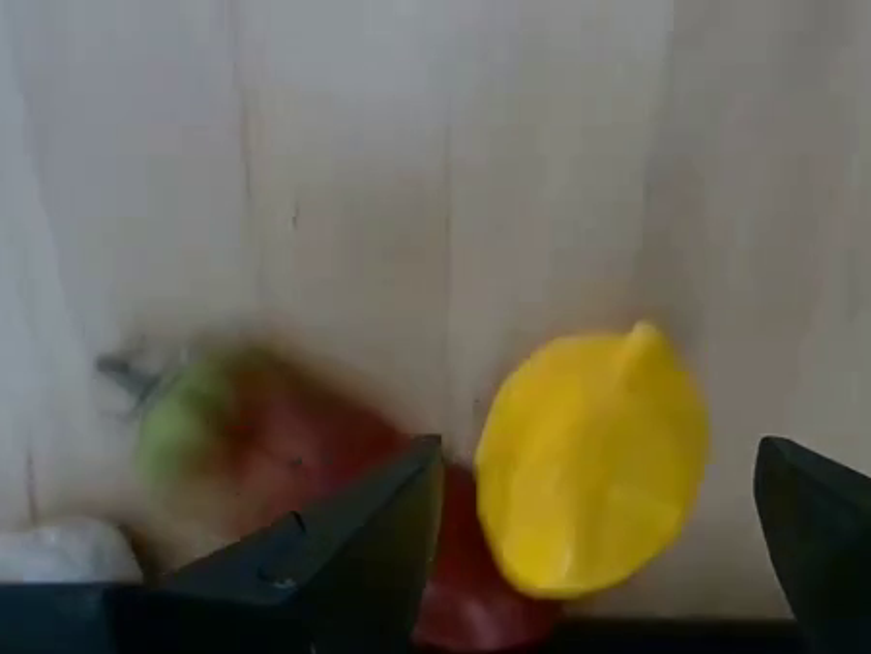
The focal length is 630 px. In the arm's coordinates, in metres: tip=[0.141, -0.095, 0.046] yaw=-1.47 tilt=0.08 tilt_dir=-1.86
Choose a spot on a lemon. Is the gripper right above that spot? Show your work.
Lemon: pixel (591, 465)
Spot straight below the gripper: (566, 409)
Gap right in the image ≈ 0.005 m
Gap up in the image ≈ -0.010 m
Image right, in the arm's axes = (cos(yaw), sin(yaw)) = (cos(-1.47), sin(-1.47)) = (0.101, -0.995)
Image up, in the arm's axes = (-sin(yaw), cos(yaw)) = (0.995, 0.101)
Move = gap right × image right + gap up × image up = 0.005 × (0.101, -0.995) + (-0.010) × (0.995, 0.101) = (-0.009, -0.006) m
Target = tip + move = (0.141, -0.095) + (-0.009, -0.006) = (0.132, -0.101) m
Distance to move = √((-0.009)² + (-0.006)²) = 0.011 m
Lined up (within 0.02 m)? 0.011 < 0.02, so yes
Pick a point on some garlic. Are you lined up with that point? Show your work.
Garlic: pixel (33, 552)
Spot straight below the gripper: (566, 409)
Gap right in the image ≈ -0.130 m
Gap up in the image ≈ -0.044 m
Image right, in the arm's axes = (cos(yaw), sin(yaw)) = (cos(-1.47), sin(-1.47)) = (0.101, -0.995)
Image up, in the arm's axes = (-sin(yaw), cos(yaw)) = (0.995, 0.101)
Move = gap right × image right + gap up × image up = -0.130 × (0.101, -0.995) + (-0.044) × (0.995, 0.101) = (-0.057, 0.125) m
Target = tip + move = (0.141, -0.095) + (-0.057, 0.125) = (0.084, 0.030) m
Distance to move = √((-0.057)² + 0.125²) = 0.137 m
Lined up (within 0.02 m)? 0.137 ≥ 0.02, so no
